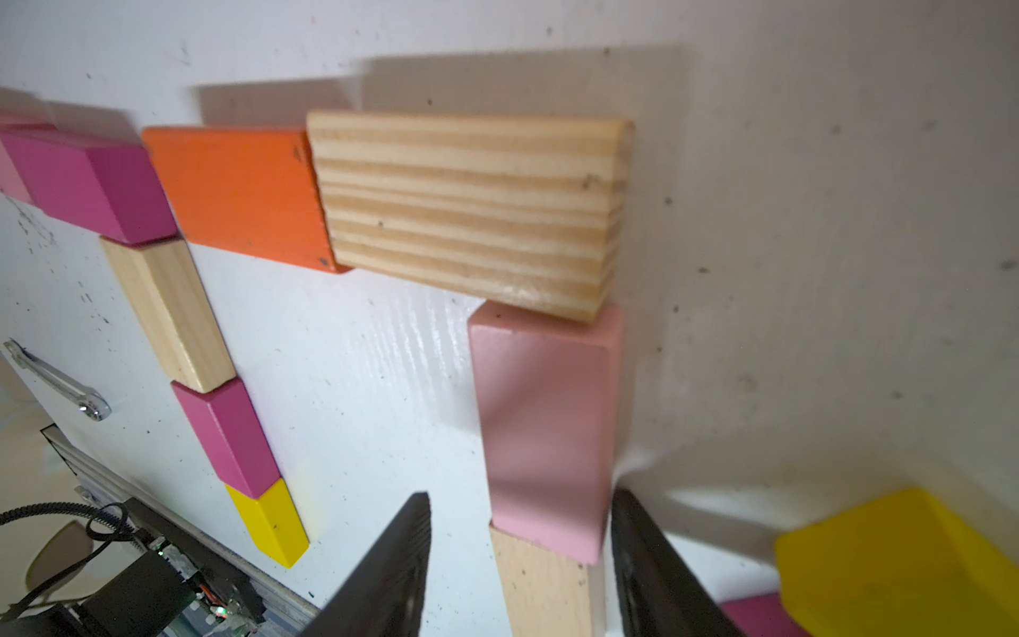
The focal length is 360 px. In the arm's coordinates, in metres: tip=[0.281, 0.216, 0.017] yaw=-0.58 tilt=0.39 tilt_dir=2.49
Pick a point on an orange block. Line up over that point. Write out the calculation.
Orange block: at (235, 175)
Where the gripper would land: (518, 517)
Gap right in the picture: about -0.068 m
Gap up in the picture: about 0.078 m
Picture right, in the arm's axes = (cos(yaw), sin(yaw)) = (cos(-0.58), sin(-0.58)) = (0.836, -0.548)
Picture up, in the arm's axes = (-sin(yaw), cos(yaw)) = (0.548, 0.836)
Move = gap right * picture right + gap up * picture up = -0.068 * (0.836, -0.548) + 0.078 * (0.548, 0.836) = (-0.014, 0.102) m
Goal = tip + move = (0.281, 0.216) + (-0.014, 0.102) = (0.267, 0.318) m
Length of the move = sqrt((-0.014)^2 + 0.102^2) = 0.103 m
Lined up before the move (within 0.02 m)? 0.103 >= 0.02, so no
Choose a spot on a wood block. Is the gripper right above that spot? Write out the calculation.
Wood block: at (479, 206)
Where the gripper would land: (518, 517)
Gap right in the picture: about -0.004 m
Gap up in the picture: about 0.076 m
Picture right, in the arm's axes = (cos(yaw), sin(yaw)) = (cos(-0.58), sin(-0.58)) = (0.836, -0.548)
Picture up, in the arm's axes = (-sin(yaw), cos(yaw)) = (0.548, 0.836)
Move = gap right * picture right + gap up * picture up = -0.004 * (0.836, -0.548) + 0.076 * (0.548, 0.836) = (0.038, 0.066) m
Goal = tip + move = (0.281, 0.216) + (0.038, 0.066) = (0.319, 0.282) m
Length of the move = sqrt(0.038^2 + 0.066^2) = 0.076 m
Lined up (within 0.02 m)? 0.076 >= 0.02, so no
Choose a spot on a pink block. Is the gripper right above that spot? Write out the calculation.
Pink block: at (546, 361)
Where the gripper would land: (518, 517)
Gap right in the picture: about 0.008 m
Gap up in the picture: about 0.051 m
Picture right, in the arm's axes = (cos(yaw), sin(yaw)) = (cos(-0.58), sin(-0.58)) = (0.836, -0.548)
Picture up, in the arm's axes = (-sin(yaw), cos(yaw)) = (0.548, 0.836)
Move = gap right * picture right + gap up * picture up = 0.008 * (0.836, -0.548) + 0.051 * (0.548, 0.836) = (0.035, 0.038) m
Goal = tip + move = (0.281, 0.216) + (0.035, 0.038) = (0.316, 0.254) m
Length of the move = sqrt(0.035^2 + 0.038^2) = 0.052 m
Lined up (within 0.02 m)? 0.052 >= 0.02, so no
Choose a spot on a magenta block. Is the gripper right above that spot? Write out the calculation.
Magenta block: at (101, 171)
Where the gripper would land: (518, 517)
Gap right in the picture: about -0.134 m
Gap up in the picture: about 0.077 m
Picture right, in the arm's axes = (cos(yaw), sin(yaw)) = (cos(-0.58), sin(-0.58)) = (0.836, -0.548)
Picture up, in the arm's axes = (-sin(yaw), cos(yaw)) = (0.548, 0.836)
Move = gap right * picture right + gap up * picture up = -0.134 * (0.836, -0.548) + 0.077 * (0.548, 0.836) = (-0.070, 0.138) m
Goal = tip + move = (0.281, 0.216) + (-0.070, 0.138) = (0.211, 0.354) m
Length of the move = sqrt((-0.070)^2 + 0.138^2) = 0.155 m
Lined up (within 0.02 m)? 0.155 >= 0.02, so no
